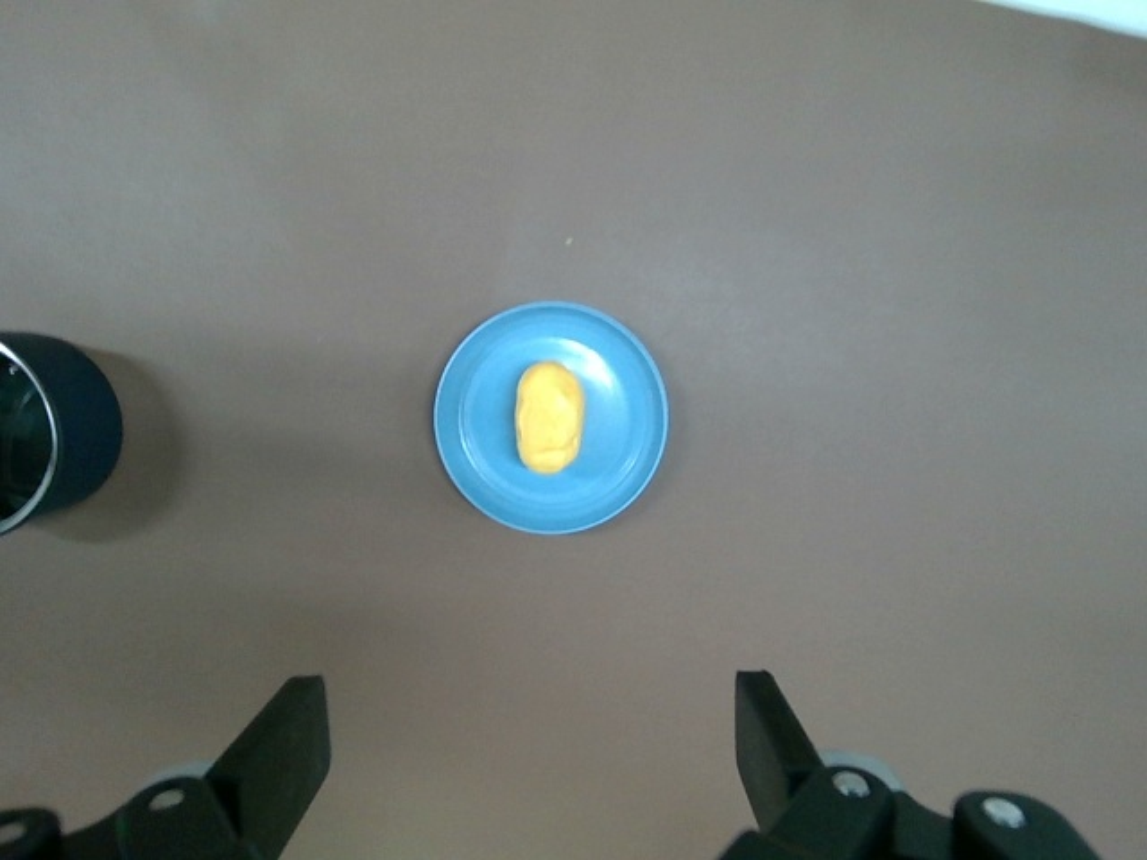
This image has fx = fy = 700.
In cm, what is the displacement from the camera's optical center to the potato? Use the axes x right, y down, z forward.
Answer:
[-2.4, -1.2, 55.3]
